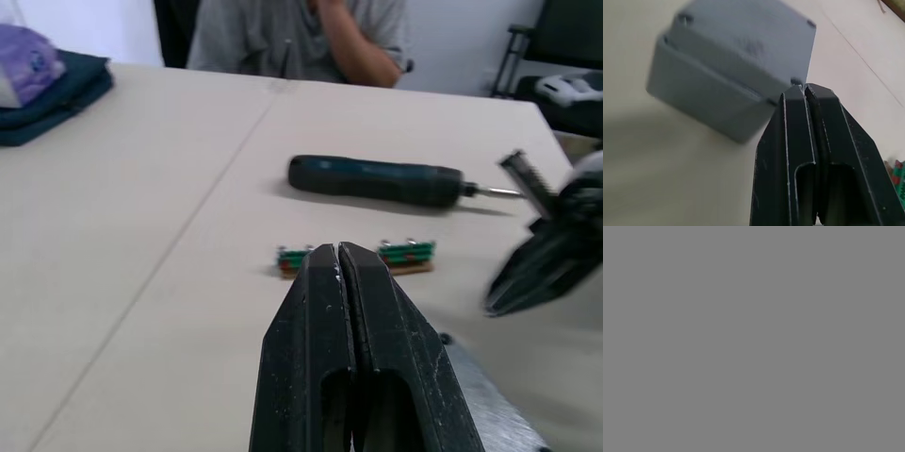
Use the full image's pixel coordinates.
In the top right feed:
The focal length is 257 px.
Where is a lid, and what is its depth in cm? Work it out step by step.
Location: (756, 21)
Opposite edges: (693, 1), (806, 75)
Apparent span = sqrt((806 - 693)^2 + (75 - 1)^2) = 135 px
True span ≈ 6.5 cm
Distance from the camera = focal length * true span / apparent span = 257 * 6.5 / 135 = 12.4 cm
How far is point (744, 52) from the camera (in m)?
0.115
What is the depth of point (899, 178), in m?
0.192
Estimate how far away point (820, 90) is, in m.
0.099
